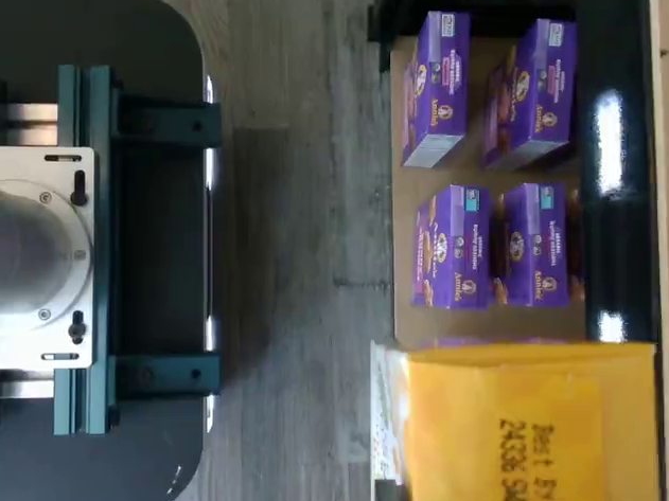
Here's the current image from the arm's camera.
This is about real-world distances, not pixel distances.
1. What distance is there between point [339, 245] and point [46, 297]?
52 cm.
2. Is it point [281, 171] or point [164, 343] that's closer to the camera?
Point [164, 343].
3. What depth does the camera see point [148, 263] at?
63 cm.
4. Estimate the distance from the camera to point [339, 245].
99 cm.
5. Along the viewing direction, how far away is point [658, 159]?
26 cm.
